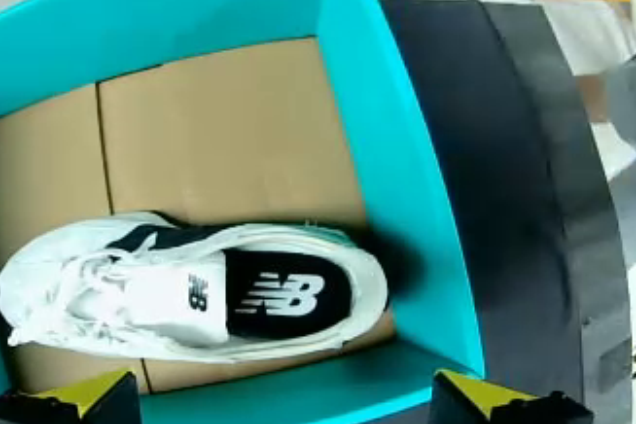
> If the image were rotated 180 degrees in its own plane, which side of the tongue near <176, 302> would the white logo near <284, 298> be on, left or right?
left
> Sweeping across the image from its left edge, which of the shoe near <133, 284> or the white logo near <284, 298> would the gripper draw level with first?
the shoe
